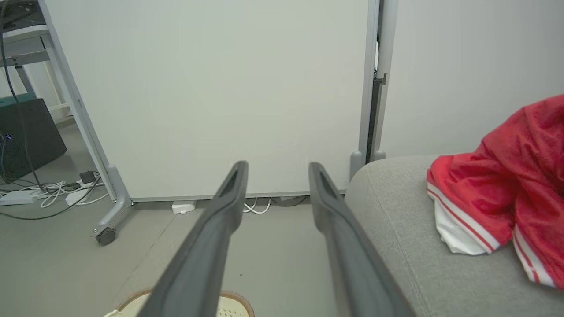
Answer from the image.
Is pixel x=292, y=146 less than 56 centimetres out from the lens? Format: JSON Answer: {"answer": false}
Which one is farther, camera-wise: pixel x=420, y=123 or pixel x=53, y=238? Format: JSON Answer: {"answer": "pixel x=53, y=238"}
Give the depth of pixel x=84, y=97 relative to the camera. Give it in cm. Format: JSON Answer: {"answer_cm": 72.9}
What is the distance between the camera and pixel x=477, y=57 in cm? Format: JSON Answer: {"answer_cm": 60.3}
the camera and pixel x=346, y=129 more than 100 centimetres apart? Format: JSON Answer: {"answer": false}
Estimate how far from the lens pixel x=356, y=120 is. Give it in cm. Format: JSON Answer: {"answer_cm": 71.9}
